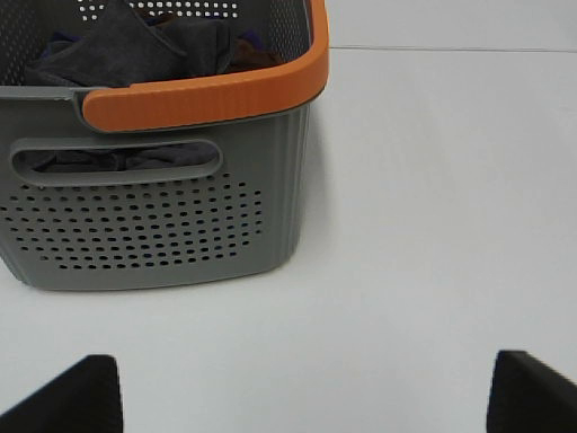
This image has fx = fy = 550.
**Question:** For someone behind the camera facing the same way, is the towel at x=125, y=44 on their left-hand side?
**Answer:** yes

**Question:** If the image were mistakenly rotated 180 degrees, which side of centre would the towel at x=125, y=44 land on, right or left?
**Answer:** right

